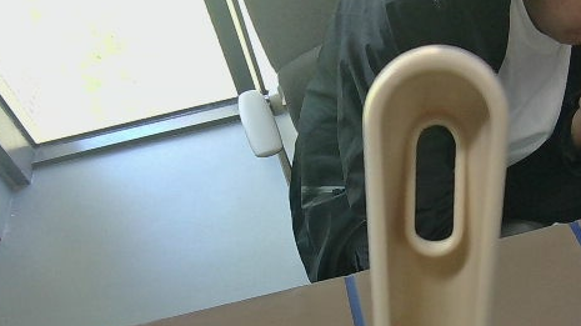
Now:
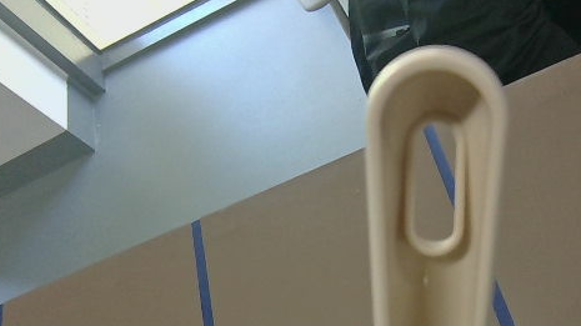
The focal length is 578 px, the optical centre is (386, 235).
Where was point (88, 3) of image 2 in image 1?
[37, 99]
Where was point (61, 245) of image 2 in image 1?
out of view
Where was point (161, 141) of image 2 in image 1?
[76, 243]
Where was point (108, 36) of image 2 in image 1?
[47, 133]
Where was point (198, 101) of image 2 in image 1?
[124, 211]
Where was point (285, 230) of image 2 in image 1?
out of view
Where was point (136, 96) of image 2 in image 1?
[61, 194]
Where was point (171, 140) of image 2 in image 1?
[87, 243]
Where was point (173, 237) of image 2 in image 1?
out of view
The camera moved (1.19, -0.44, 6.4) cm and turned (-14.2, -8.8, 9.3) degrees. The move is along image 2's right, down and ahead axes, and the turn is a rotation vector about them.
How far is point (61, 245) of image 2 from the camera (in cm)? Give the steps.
In image 1: out of view, so can't triangulate
Depth ≈ 182.8 cm
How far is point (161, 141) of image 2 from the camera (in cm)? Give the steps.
In image 1: (76, 243)
Lens distortion: small
With the camera's turn undone = (76, 243) rotated by (14.2, 8.8, -9.3) degrees = (172, 143)
Disparity in x = 172 - 161 = 11 px
Pixels from centre = 172 - 386 = -214 px
Depth = (focal length * move right - pixels from centre * move ahead) / disparity = (578 * 1.19 - (-214) * 6.4) / 11 = (687.82 - (-1369.6)) / 11 = 2057.42 / 11 = 187.0 cm
